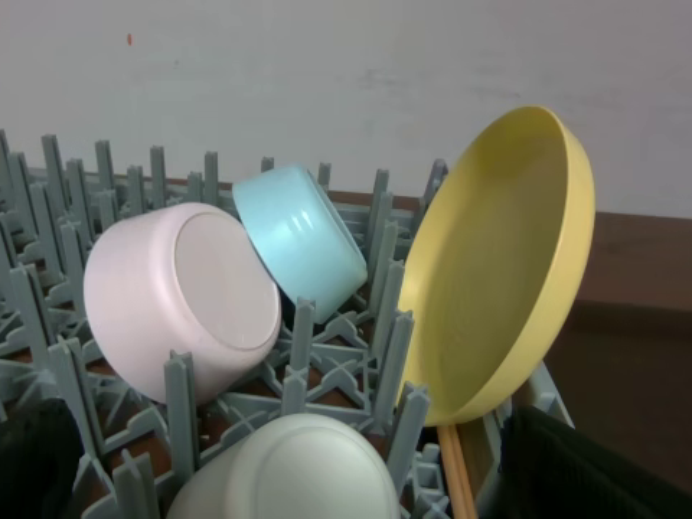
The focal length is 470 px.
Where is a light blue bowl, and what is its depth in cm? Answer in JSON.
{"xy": [304, 244], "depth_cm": 28.3}
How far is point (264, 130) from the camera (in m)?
0.580
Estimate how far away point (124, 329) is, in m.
0.225
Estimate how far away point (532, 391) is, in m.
0.203
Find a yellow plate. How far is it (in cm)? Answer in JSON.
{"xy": [503, 238], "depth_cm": 26.5}
